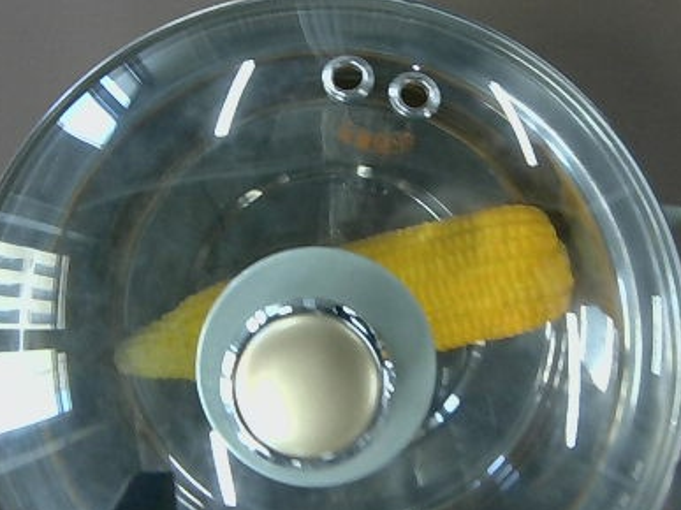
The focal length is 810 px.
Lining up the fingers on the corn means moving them 1.4 inches right and 0.4 inches up.
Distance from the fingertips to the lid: 3.2 inches.
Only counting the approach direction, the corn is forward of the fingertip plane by 5.7 inches.
